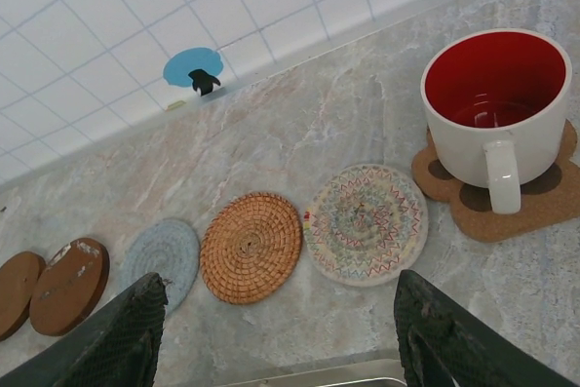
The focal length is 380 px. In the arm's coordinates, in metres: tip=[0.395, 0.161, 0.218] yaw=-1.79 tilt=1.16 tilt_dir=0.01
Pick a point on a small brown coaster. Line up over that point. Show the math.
Small brown coaster: at (74, 279)
Where the gripper would land: (428, 385)
Offset right in the image ≈ -0.356 m
Offset up in the image ≈ 0.116 m
Image right, in the arm's axes = (cos(yaw), sin(yaw)) = (cos(-1.79), sin(-1.79)) = (-0.217, -0.976)
Image up, in the arm's axes = (-sin(yaw), cos(yaw)) = (0.976, -0.217)
Move = offset right × image right + offset up × image up = -0.356 × (-0.217, -0.976) + 0.116 × (0.976, -0.217) = (0.190, 0.322) m
New position = tip + move = (0.395, 0.161) + (0.190, 0.322) = (0.585, 0.483) m
Distance to move = √(0.190² + 0.322²) = 0.374 m
Lined up before the move (within 0.02 m)? 0.374 ≥ 0.02, so no
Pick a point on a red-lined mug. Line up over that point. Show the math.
Red-lined mug: at (494, 89)
Where the gripper would land: (428, 385)
Offset right in the image ≈ 0.099 m
Offset up in the image ≈ 0.190 m
Image right, in the arm's axes = (cos(yaw), sin(yaw)) = (cos(-1.79), sin(-1.79)) = (-0.217, -0.976)
Image up, in the arm's axes = (-sin(yaw), cos(yaw)) = (0.976, -0.217)
Move = offset right × image right + offset up × image up = 0.099 × (-0.217, -0.976) + 0.190 × (0.976, -0.217) = (0.164, -0.138) m
New position = tip + move = (0.395, 0.161) + (0.164, -0.138) = (0.559, 0.023) m
Distance to move = √(0.164² + (-0.138)²) = 0.214 m
Lined up before the move (within 0.02 m)? 0.214 ≥ 0.02, so no
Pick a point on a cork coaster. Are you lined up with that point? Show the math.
Cork coaster: at (251, 243)
Where the gripper would land: (428, 385)
Offset right in the image ≈ -0.130 m
Offset up in the image ≈ 0.120 m
Image right, in the arm's axes = (cos(yaw), sin(yaw)) = (cos(-1.79), sin(-1.79)) = (-0.217, -0.976)
Image up, in the arm's axes = (-sin(yaw), cos(yaw)) = (0.976, -0.217)
Move = offset right × image right + offset up × image up = -0.130 × (-0.217, -0.976) + 0.120 × (0.976, -0.217) = (0.145, 0.101) m
New position = tip + move = (0.395, 0.161) + (0.145, 0.101) = (0.540, 0.262) m
Distance to move = √(0.145² + 0.101²) = 0.177 m
Lined up (within 0.02 m)? 0.177 ≥ 0.02, so no
